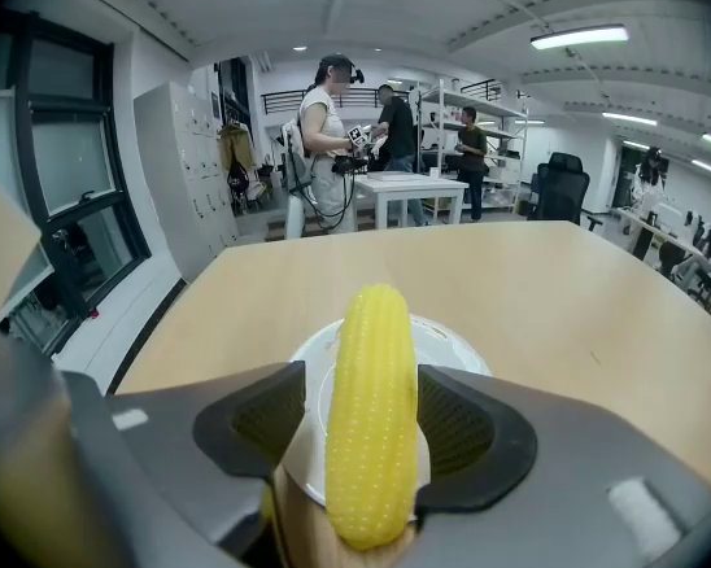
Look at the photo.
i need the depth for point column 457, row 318 0.176 metres
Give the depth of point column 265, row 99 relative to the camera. 4.266 metres
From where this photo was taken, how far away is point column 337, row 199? 1.039 metres
